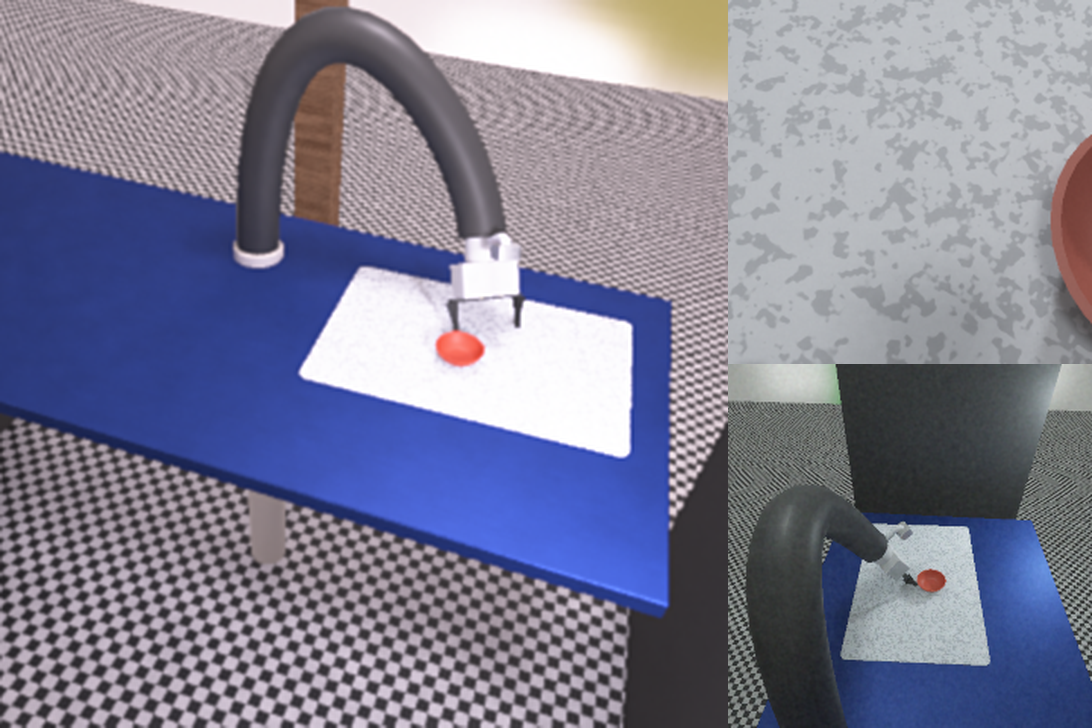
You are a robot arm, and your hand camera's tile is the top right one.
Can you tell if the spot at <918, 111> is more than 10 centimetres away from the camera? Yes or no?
yes
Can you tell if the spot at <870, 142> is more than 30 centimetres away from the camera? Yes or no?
no
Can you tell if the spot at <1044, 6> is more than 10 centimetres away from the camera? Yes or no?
yes
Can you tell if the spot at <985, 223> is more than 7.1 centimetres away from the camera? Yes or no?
yes
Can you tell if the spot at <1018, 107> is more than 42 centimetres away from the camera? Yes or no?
no
